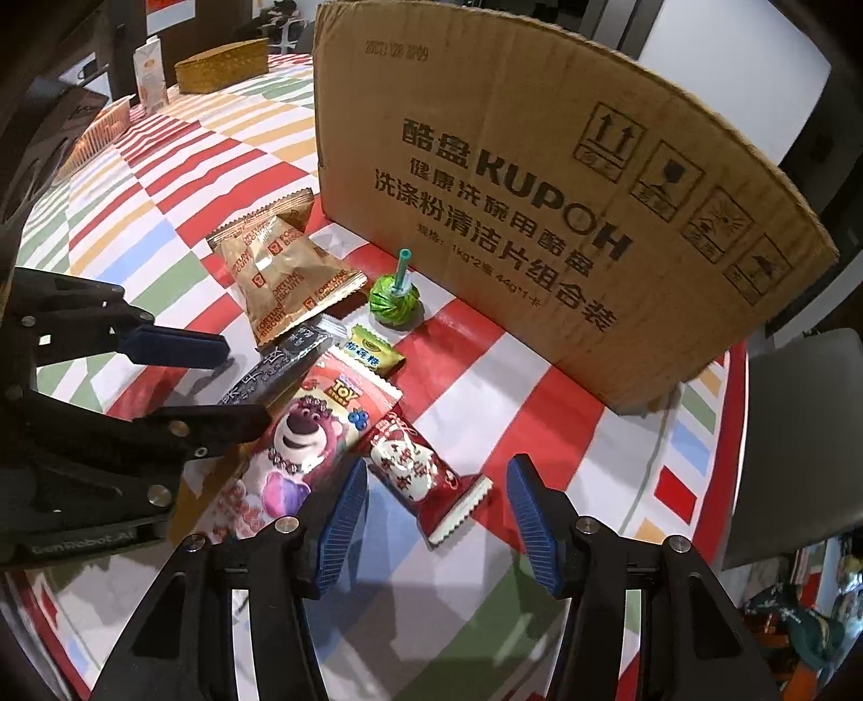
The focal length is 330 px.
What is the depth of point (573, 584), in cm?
6.3
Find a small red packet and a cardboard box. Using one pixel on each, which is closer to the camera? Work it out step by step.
Small red packet: pixel (442, 497), depth ≈ 12.4 cm
Cardboard box: pixel (570, 193), depth ≈ 9.8 cm
Depths: 9.8 < 12.4
Answer: cardboard box
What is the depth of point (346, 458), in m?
0.115
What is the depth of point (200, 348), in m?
0.126
